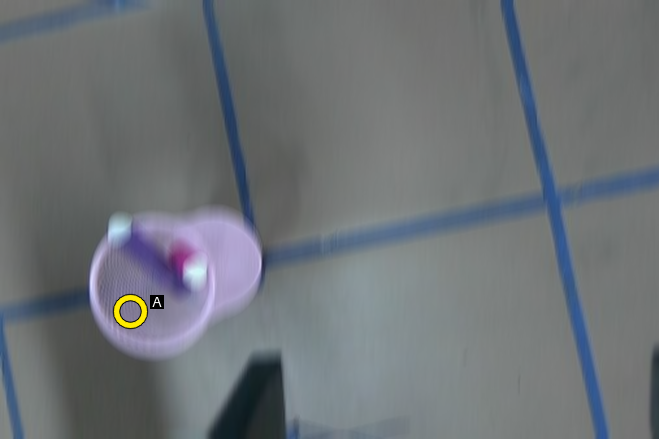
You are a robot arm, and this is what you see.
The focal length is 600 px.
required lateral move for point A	Left.
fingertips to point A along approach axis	26.8 centimetres.
